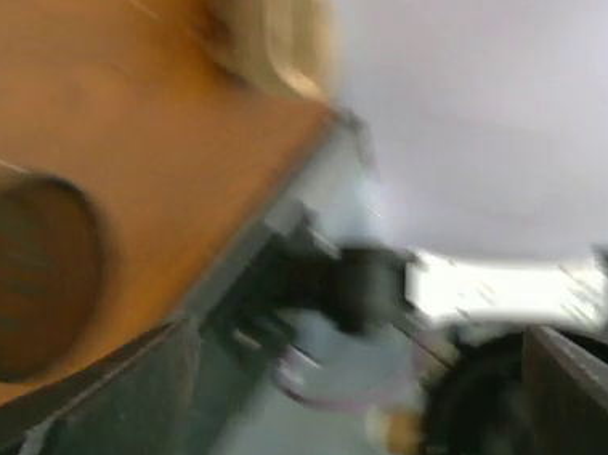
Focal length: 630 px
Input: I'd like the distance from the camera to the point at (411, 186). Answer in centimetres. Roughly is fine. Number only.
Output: 87
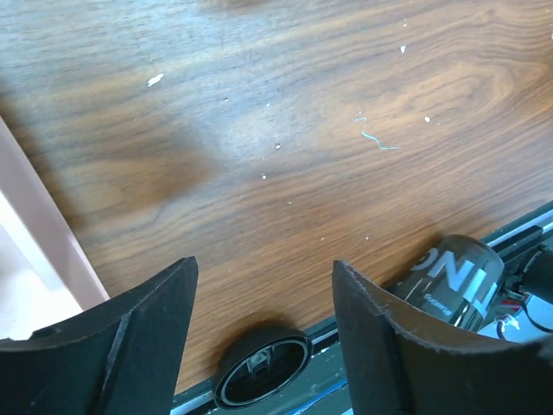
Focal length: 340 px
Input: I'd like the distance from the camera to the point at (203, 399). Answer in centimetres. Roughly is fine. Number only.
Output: 28
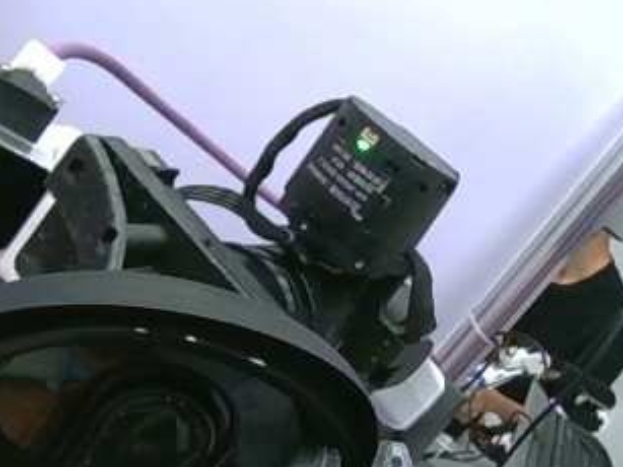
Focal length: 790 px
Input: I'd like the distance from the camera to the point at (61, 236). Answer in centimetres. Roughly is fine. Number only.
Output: 28
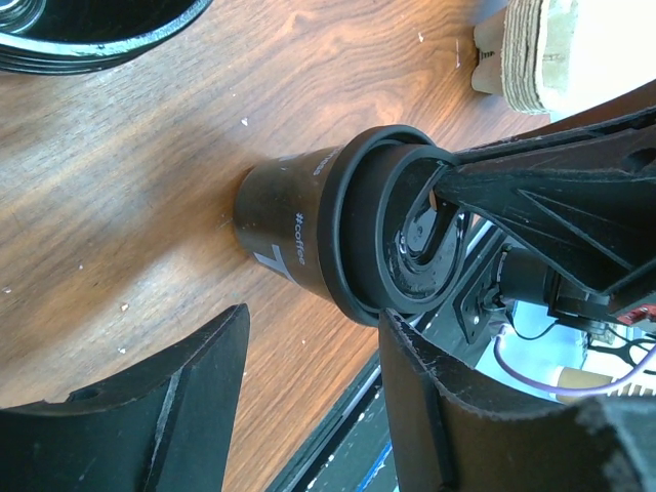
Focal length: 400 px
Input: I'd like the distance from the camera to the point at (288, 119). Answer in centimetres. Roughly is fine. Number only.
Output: 25
